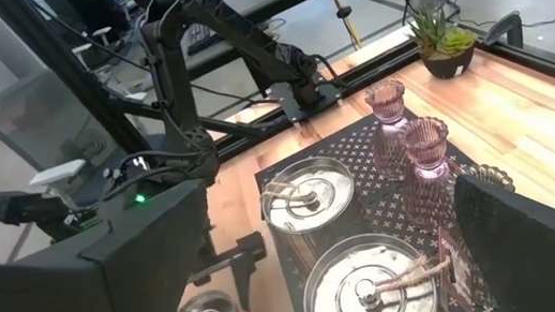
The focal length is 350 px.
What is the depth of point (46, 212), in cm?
71.2
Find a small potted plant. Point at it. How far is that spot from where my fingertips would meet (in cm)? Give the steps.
Where the fingertips would meet: pixel (335, 189), depth ≈ 10.9 cm
Small potted plant: pixel (446, 42), depth ≈ 66.7 cm
Ahead = object depth - fingertip depth = 66.7 - 10.9 = 55.8 cm
Right of the fingertips ≈ 26.9 cm
Down from the fingertips ≈ -18.9 cm
Total distance = √(ahead² + right² + down²) = √(55.8² + 26.9² + (-18.9)²) = 64.8 cm
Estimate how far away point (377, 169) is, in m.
0.38
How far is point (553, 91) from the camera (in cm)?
56.4
